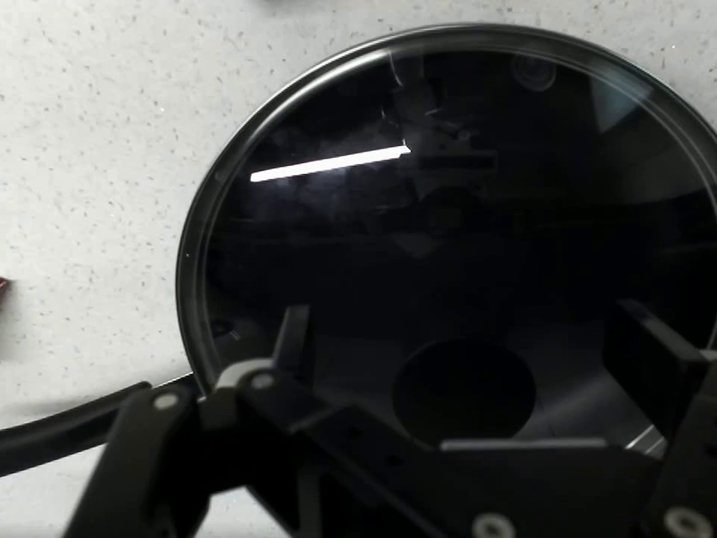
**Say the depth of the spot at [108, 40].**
about 28.7 centimetres

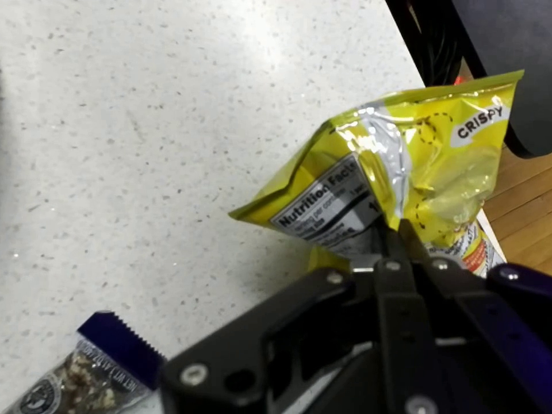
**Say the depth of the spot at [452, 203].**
about 15.7 centimetres

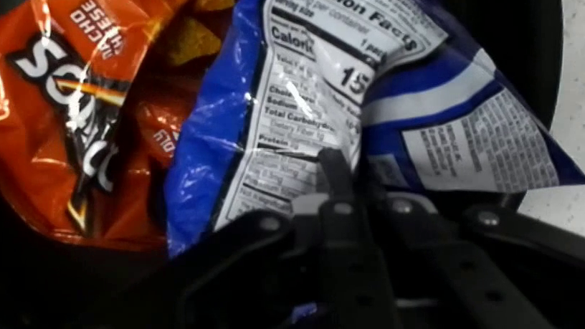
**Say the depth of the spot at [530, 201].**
about 33.3 centimetres

